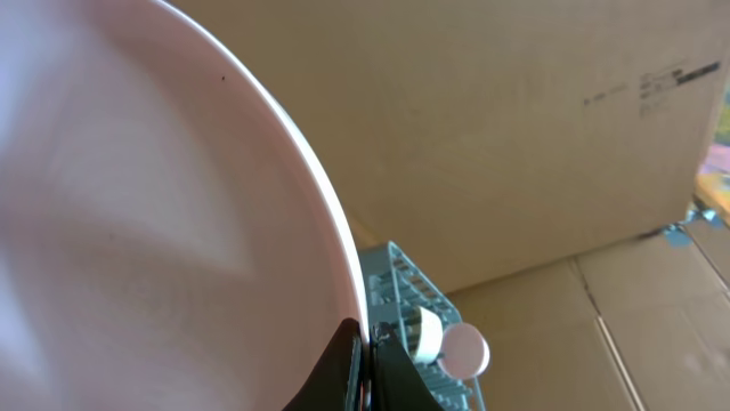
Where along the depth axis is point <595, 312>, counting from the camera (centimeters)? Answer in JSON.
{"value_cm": 104.1}
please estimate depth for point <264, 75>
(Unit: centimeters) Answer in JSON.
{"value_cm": 61.1}
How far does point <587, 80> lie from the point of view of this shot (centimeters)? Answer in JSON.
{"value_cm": 66.3}
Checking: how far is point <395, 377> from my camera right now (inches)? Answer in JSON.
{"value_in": 2.5}
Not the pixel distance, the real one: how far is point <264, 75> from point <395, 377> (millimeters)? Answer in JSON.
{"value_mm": 624}
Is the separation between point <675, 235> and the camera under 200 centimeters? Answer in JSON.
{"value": true}
